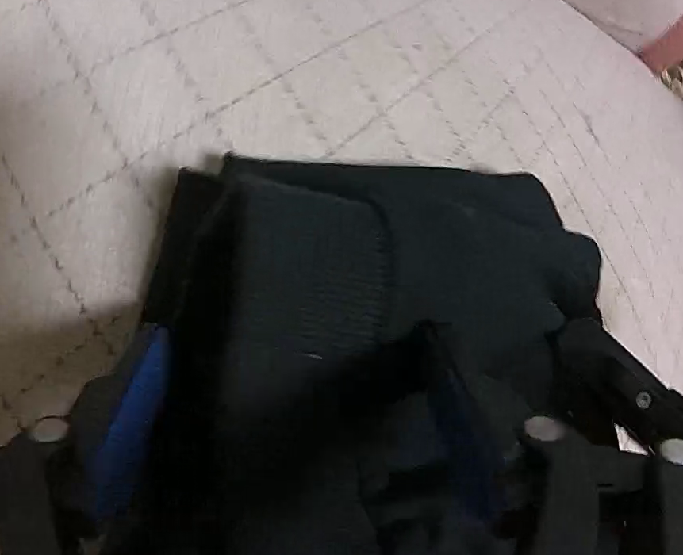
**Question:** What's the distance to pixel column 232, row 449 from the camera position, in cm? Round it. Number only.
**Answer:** 10

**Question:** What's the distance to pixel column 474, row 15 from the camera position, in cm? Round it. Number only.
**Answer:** 26

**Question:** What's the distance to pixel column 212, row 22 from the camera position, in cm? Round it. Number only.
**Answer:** 16

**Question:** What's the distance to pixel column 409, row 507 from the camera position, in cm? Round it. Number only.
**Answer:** 14

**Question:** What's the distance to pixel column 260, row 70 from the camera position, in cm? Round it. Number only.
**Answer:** 17

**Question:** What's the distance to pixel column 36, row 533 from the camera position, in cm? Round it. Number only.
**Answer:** 5

